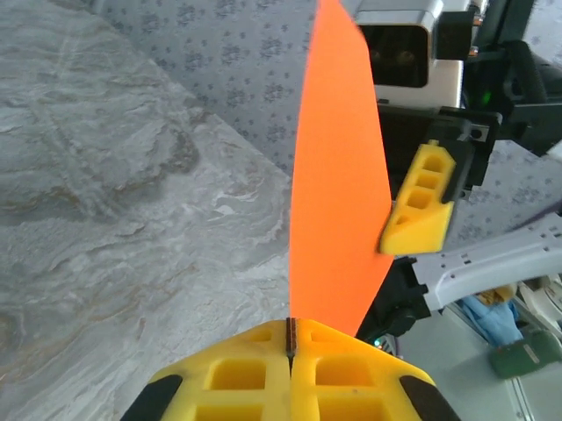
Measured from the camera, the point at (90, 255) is 36 centimetres away.
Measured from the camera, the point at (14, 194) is 35 centimetres away.
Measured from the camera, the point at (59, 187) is 39 centimetres away.
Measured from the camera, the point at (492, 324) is 73 centimetres away.
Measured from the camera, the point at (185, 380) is 6 centimetres away.
